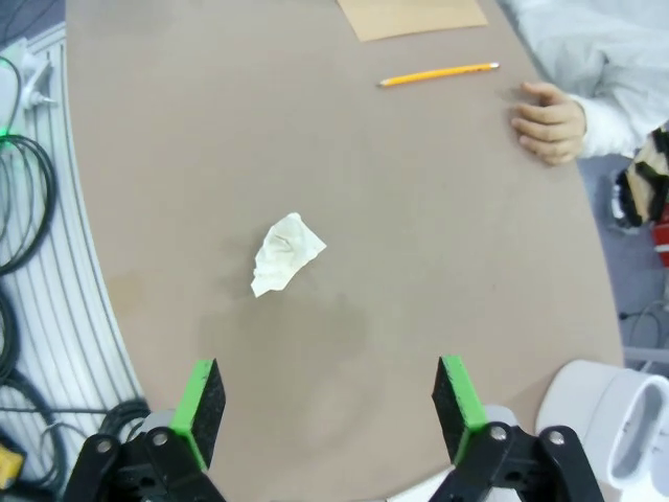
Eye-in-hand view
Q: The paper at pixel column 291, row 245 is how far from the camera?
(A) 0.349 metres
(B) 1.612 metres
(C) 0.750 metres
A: A
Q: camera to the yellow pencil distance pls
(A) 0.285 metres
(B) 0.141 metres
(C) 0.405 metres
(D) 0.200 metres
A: C
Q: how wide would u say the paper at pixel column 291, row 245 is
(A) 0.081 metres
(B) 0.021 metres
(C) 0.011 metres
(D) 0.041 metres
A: D
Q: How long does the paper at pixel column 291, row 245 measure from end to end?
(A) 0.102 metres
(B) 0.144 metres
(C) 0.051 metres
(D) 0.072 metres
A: D
